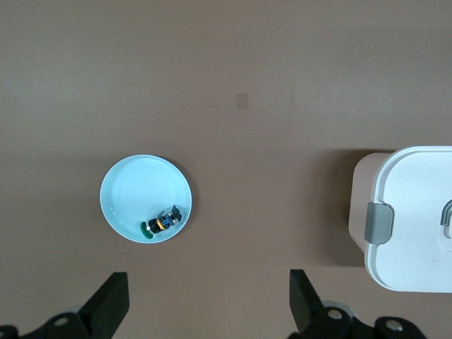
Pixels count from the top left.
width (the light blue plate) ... 17.8 cm
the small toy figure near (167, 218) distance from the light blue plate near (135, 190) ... 9.8 cm
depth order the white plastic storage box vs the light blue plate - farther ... The light blue plate
